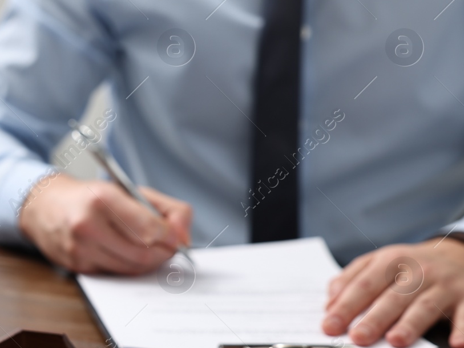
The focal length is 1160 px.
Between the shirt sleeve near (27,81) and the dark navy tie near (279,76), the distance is 23.1 cm.
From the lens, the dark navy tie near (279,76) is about 98.2 cm away.
